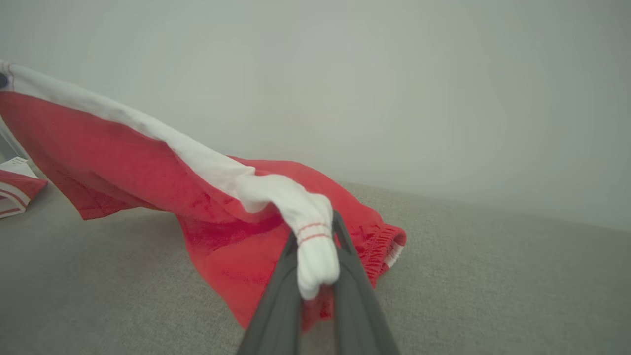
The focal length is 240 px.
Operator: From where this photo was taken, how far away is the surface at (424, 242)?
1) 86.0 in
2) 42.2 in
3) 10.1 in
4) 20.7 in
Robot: 3
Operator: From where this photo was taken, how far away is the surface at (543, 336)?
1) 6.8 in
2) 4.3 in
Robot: 1
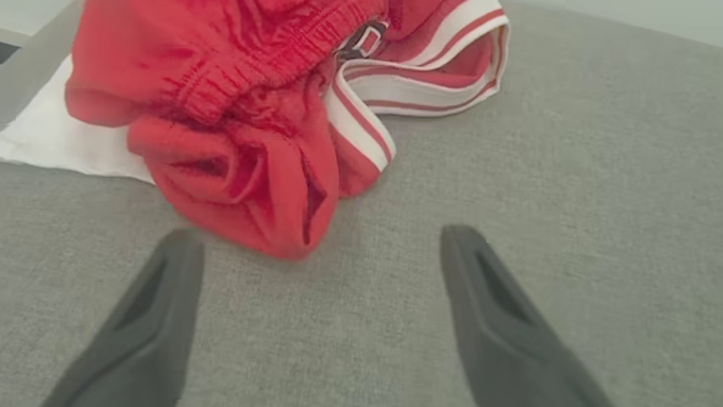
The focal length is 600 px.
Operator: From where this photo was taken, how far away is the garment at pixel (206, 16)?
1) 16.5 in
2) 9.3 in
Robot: 2
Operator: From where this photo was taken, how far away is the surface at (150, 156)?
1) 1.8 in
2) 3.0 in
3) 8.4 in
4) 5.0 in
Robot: 3
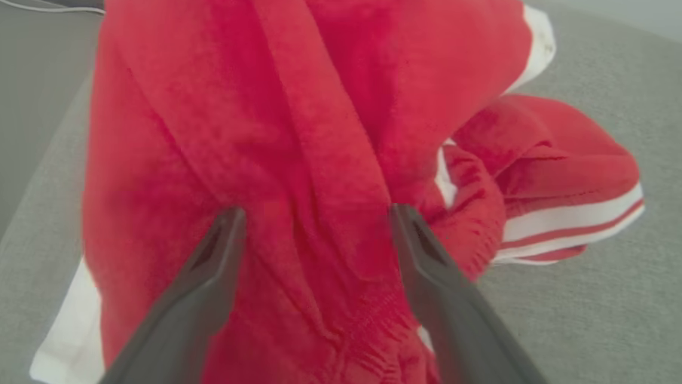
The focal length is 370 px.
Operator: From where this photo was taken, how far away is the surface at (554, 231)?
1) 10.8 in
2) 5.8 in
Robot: 2
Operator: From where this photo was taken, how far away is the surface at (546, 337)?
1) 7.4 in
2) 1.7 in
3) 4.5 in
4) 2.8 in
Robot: 1
